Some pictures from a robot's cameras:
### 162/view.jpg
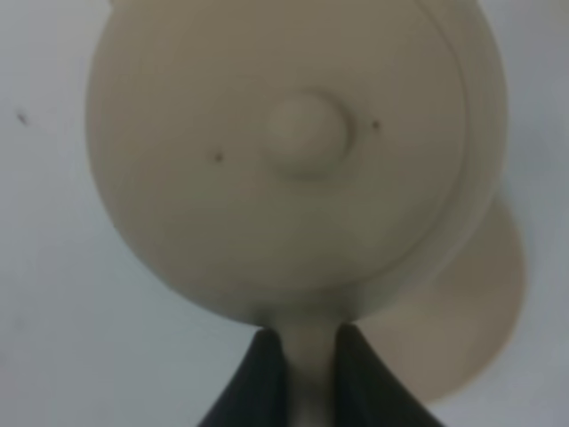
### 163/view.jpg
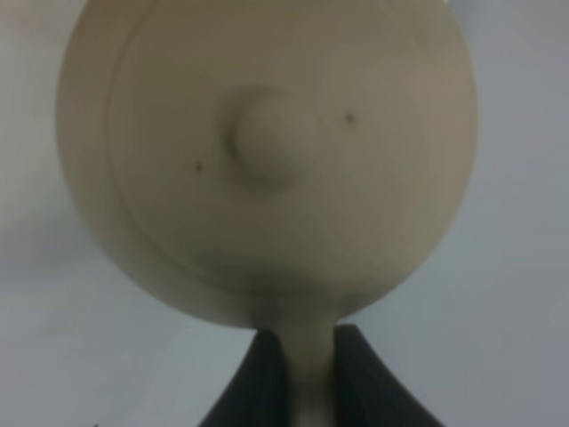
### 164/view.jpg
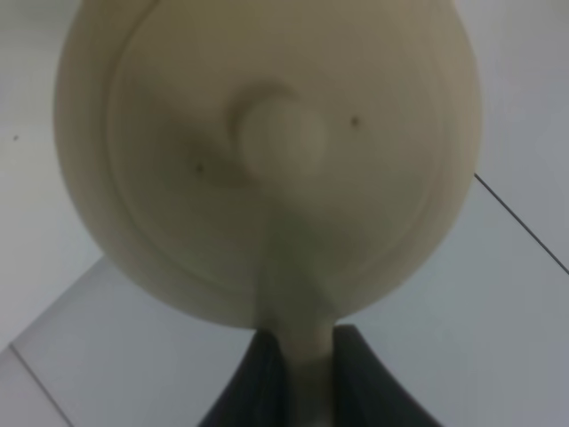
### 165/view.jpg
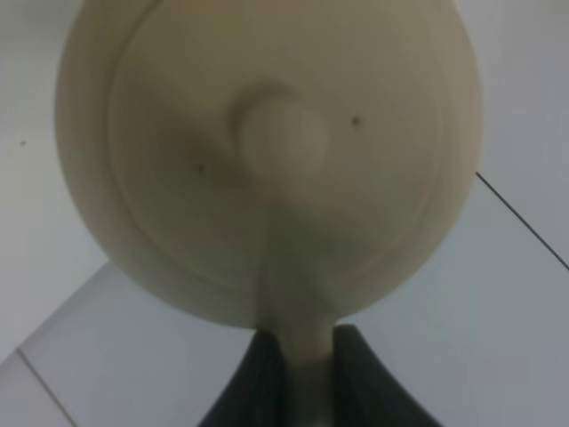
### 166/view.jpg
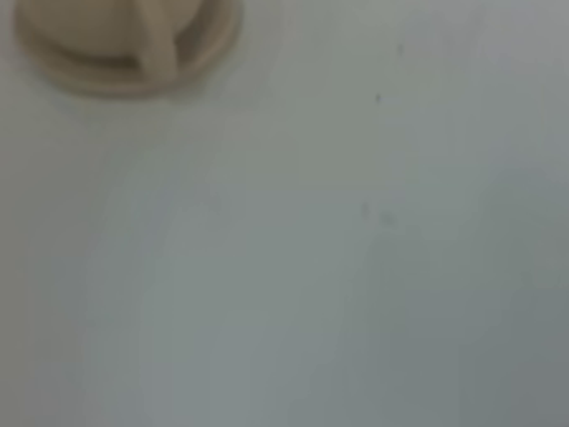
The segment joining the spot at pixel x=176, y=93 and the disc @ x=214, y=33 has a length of 3.8 centimetres.
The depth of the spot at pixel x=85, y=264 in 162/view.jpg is 22.2 centimetres.
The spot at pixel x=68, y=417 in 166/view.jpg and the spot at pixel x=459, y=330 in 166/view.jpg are 15.9 centimetres apart.
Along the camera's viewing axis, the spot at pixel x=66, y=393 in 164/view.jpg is 52.3 centimetres out.
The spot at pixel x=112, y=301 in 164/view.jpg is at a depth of 51.2 centimetres.
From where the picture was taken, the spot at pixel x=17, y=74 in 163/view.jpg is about 15.7 centimetres away.
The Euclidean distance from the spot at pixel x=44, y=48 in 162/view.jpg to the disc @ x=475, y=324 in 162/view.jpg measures 20.3 centimetres.
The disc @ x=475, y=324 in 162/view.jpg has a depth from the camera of 22.5 centimetres.
